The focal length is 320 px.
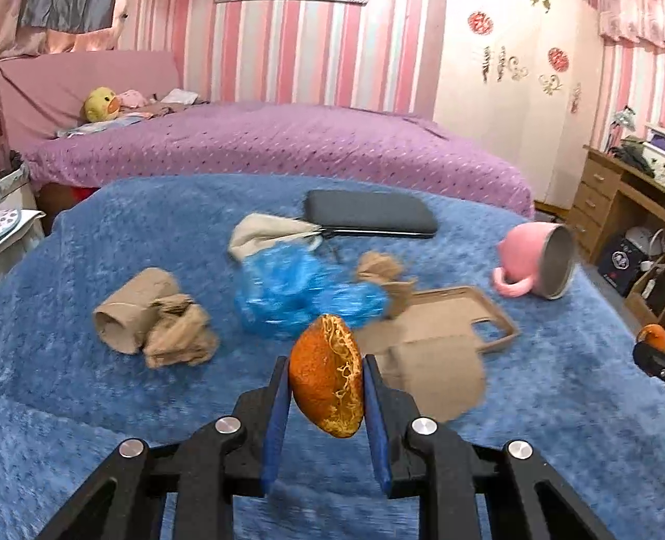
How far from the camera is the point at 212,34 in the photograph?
2181 millimetres

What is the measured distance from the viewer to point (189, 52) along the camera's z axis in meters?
2.254

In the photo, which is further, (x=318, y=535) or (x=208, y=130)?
(x=208, y=130)

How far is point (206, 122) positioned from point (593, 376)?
4.856 ft

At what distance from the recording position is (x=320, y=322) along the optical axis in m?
0.115

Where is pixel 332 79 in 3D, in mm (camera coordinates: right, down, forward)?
(12, -1679, 2478)

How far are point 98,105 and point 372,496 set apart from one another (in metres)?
2.014

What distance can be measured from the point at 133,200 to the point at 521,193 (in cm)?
111.0

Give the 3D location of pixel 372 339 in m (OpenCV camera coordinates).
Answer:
(0.028, 0.049, 0.221)

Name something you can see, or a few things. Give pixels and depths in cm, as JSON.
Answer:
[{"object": "beige cloth", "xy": [263, 232], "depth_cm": 29.7}, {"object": "cardboard roll", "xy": [133, 310], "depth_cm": 16.7}, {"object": "blue blanket", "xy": [65, 414], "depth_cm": 12.9}, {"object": "blue plastic bag", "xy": [304, 289], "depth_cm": 19.2}]

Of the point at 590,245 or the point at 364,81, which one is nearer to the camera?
the point at 590,245

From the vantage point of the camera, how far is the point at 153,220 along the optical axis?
1.079ft

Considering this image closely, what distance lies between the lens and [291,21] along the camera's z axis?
2.165m

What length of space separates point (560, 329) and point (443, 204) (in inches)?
9.78

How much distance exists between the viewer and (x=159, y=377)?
17.0 cm

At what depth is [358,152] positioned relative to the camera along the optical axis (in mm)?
940

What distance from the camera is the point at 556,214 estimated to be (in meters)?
2.355

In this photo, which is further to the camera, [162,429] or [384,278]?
[384,278]
